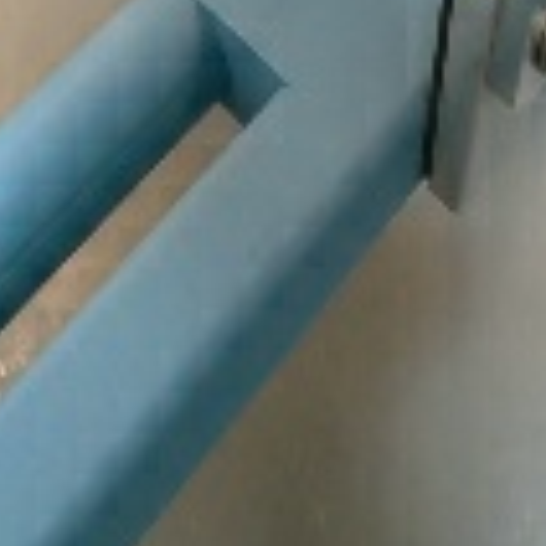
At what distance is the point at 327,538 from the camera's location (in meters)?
0.20

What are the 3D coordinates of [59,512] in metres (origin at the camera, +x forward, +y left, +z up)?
(0.110, 0.028, -0.024)

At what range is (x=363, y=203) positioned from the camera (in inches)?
5.16

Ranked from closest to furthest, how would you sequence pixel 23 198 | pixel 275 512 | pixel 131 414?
pixel 131 414, pixel 23 198, pixel 275 512

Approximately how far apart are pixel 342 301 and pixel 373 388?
2.2 cm

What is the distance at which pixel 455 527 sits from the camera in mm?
199

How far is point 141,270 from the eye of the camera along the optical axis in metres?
0.12

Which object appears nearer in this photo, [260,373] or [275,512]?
[260,373]

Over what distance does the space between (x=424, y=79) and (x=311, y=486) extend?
3.92 inches

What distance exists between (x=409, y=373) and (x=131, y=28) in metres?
0.11

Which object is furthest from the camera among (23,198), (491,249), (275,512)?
(491,249)

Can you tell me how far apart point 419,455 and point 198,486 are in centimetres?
5.7

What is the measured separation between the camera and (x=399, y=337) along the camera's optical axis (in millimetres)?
221

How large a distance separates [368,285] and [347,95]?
0.334 feet

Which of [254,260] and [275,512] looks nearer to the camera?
[254,260]

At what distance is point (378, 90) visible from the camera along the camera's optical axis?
0.431ft

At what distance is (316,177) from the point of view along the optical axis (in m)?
0.13

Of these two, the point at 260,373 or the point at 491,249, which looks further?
the point at 491,249

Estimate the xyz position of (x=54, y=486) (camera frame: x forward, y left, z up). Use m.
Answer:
(0.111, 0.029, -0.021)

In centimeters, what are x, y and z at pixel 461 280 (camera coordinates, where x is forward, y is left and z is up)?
(22.7, -5.4, -0.1)

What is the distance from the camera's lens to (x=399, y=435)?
210 mm

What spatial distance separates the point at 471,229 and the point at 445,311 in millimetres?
23

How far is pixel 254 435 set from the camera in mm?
213
